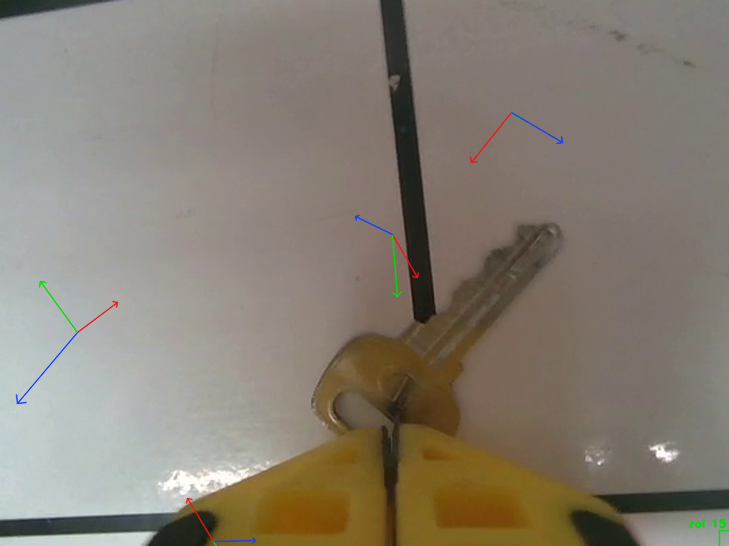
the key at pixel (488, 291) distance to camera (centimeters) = 9.2
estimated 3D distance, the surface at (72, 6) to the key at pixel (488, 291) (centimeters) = 8.8
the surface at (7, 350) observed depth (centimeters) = 10.6
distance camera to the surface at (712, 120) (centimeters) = 8.2
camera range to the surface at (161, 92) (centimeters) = 9.3
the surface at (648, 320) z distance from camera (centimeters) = 8.9
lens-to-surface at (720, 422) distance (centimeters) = 9.0
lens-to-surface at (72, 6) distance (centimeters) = 9.3
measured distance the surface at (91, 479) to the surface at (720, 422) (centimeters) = 11.9
